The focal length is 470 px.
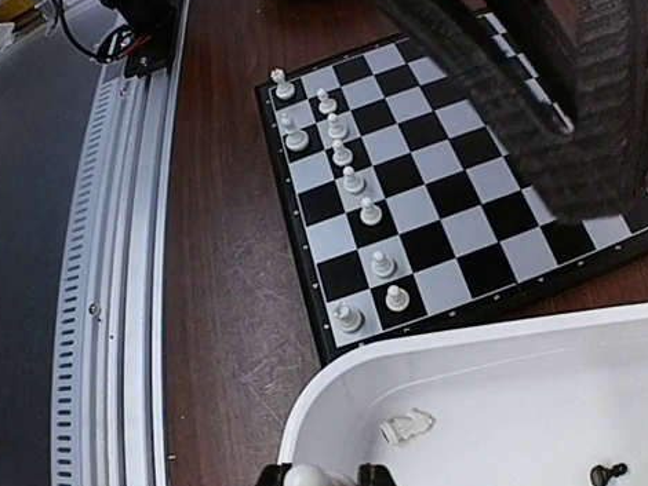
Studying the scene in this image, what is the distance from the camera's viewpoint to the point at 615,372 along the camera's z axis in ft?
0.847

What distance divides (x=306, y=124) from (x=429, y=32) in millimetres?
327

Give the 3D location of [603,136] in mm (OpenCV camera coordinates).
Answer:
(43, -16, 62)

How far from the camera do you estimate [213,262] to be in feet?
1.251

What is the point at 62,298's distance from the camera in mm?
407

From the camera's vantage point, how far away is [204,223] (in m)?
0.400

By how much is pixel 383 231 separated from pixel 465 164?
0.267 feet

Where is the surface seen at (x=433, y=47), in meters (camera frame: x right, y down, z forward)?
(0.020, -0.035, 0.077)

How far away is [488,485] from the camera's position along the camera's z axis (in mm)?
256

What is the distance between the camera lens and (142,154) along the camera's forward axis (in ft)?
1.505

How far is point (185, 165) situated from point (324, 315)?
0.713 ft

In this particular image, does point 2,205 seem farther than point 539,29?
Yes

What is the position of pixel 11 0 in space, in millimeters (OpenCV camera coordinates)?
(-611, -475, 688)

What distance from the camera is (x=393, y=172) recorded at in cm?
35.2

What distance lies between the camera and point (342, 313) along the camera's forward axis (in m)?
0.316

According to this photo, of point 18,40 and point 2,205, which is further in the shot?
point 18,40

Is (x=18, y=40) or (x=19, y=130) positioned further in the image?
(x=18, y=40)

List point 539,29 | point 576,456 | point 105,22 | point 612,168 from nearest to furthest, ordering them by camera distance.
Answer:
point 612,168, point 539,29, point 576,456, point 105,22

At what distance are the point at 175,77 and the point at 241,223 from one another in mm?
231

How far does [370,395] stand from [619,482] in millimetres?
177

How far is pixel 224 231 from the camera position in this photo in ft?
1.284

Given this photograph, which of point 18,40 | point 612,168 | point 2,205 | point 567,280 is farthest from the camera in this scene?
point 18,40

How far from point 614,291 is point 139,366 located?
0.370m
